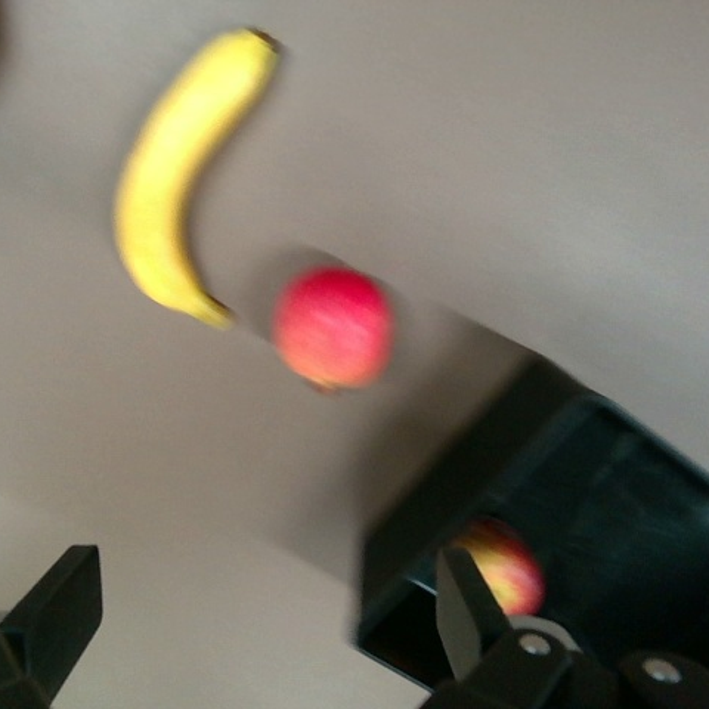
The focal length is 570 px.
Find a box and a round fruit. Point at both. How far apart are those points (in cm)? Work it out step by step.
Box: at (655, 501), depth ≈ 45.6 cm
Round fruit: at (334, 328), depth ≈ 35.0 cm
Gap in the image plane ≈ 29.5 cm
Depth gap = 45.6 - 35.0 = 10.6 cm
Distance = sqrt(gap in the image plane^2 + depth gap^2) = sqrt(29.5^2 + 10.6^2) = 31.3 cm
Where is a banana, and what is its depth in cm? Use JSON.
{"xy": [175, 179], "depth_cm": 36.0}
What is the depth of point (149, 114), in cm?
37.9
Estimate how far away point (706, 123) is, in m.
0.364
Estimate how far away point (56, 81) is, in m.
0.374
